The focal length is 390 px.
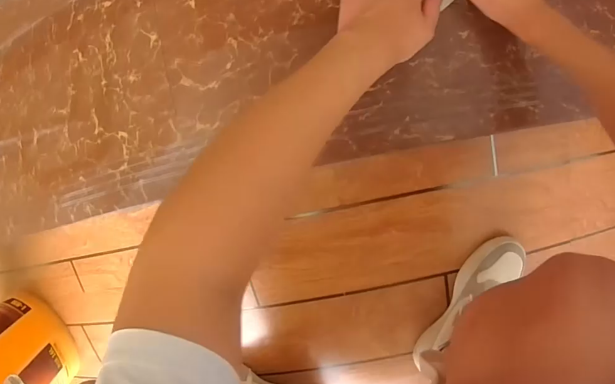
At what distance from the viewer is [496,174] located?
1.961 ft

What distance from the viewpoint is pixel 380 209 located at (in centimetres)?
62.9

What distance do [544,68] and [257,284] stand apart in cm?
58.8

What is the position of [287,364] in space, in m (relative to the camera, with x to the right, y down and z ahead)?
(-0.047, 0.363, 0.754)

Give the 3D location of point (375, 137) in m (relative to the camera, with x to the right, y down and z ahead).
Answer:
(0.078, -0.063, 0.443)

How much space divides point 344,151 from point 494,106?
0.192 metres

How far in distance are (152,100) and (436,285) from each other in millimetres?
551

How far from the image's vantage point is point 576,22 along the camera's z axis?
375 millimetres

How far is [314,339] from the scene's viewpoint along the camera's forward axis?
71.5cm

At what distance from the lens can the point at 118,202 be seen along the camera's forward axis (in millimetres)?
497

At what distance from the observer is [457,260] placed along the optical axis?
2.100 feet

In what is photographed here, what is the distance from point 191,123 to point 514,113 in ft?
1.313

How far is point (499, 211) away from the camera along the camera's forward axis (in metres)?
0.613

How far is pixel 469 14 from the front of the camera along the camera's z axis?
1.298 ft

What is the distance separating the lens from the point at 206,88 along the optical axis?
1.458ft

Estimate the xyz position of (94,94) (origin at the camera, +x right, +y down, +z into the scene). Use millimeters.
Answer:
(-295, -132, 459)
